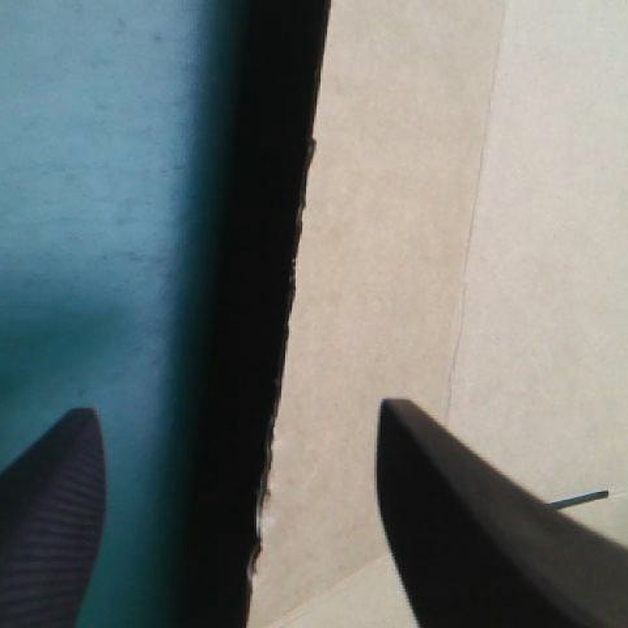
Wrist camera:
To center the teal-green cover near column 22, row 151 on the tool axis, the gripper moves 4.5 cm to the left and 5.0 cm up.
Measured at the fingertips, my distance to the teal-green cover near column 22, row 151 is 7.5 cm.
